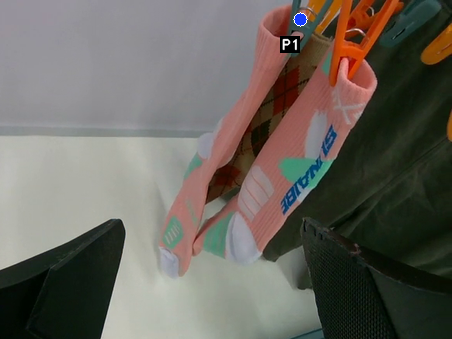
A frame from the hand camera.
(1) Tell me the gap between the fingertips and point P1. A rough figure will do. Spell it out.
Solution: Seventeen centimetres
